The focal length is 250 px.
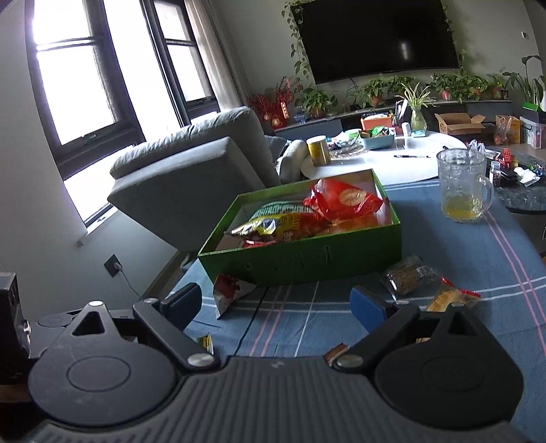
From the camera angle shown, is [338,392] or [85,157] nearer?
[338,392]

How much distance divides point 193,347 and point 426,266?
0.913 ft

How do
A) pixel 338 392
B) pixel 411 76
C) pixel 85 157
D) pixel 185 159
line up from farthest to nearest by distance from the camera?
1. pixel 411 76
2. pixel 85 157
3. pixel 185 159
4. pixel 338 392

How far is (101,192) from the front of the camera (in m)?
1.147

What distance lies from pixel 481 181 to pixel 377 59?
7.985ft

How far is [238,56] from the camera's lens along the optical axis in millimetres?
2264

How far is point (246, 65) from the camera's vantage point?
91.24 inches

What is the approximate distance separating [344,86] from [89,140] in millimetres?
2301

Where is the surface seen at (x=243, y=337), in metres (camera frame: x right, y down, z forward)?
(-0.038, 0.134, 0.284)

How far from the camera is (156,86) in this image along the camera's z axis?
1597 millimetres

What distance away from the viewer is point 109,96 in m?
1.154

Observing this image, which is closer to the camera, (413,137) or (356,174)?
(356,174)

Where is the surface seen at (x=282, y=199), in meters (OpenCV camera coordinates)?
(0.013, -0.055, 0.504)

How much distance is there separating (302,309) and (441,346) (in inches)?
10.00

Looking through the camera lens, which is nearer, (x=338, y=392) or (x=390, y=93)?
(x=338, y=392)

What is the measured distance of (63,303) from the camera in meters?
0.755

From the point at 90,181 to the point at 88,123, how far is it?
354mm

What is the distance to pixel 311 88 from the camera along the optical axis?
2.256 metres

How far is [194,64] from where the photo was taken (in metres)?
2.043

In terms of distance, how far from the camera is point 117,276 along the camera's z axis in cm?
107.1

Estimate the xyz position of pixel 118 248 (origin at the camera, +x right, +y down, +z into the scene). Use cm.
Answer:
(-79.4, 11.0, 111.0)

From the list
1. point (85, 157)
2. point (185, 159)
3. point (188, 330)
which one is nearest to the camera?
point (188, 330)

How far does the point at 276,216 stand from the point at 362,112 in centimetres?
225.7
